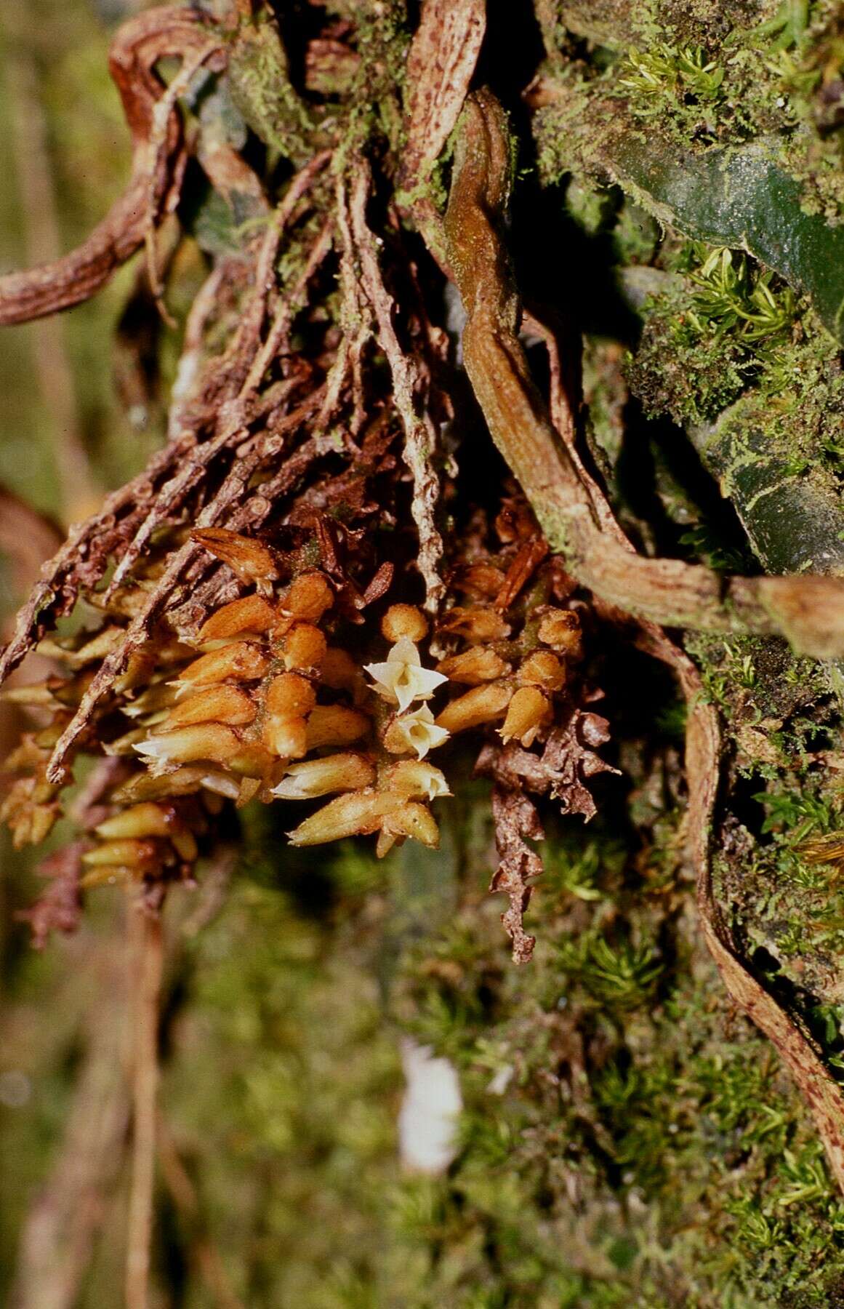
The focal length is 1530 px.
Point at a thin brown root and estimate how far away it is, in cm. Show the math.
Pixel: (405, 397)
Opposite edges: (361, 161), (436, 609)
Span in the image = sqrt((436 - 361)^2 + (609 - 161)^2) = 454 px
Physical span: about 3.8 cm
Distance = focal length * physical span / span in the image = 1530 * 3.8 / 454 = 12.8 cm
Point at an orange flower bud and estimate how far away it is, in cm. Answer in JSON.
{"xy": [190, 745], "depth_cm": 12.2}
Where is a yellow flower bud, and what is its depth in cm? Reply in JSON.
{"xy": [344, 818], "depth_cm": 12.3}
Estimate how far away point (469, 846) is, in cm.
15.9
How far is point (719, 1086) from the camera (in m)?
0.14
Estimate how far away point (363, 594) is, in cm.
12.7
